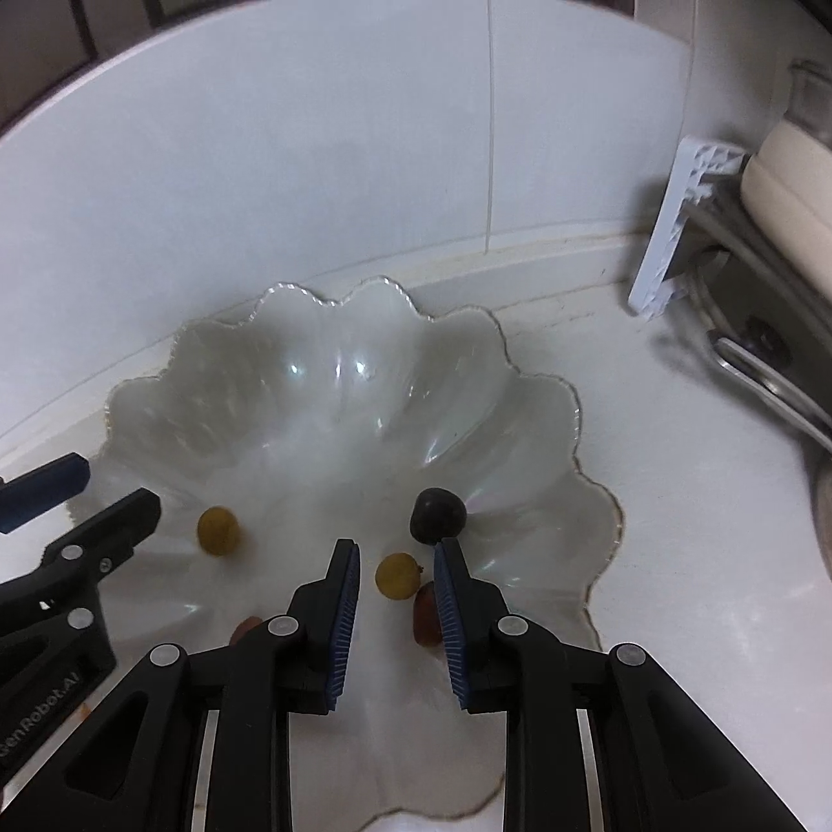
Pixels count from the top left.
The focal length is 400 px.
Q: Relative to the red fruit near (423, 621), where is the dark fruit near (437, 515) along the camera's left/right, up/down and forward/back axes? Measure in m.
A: Right: 0.007 metres, up: 0.049 metres and forward: 0.017 metres
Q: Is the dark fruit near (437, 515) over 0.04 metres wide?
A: Nope
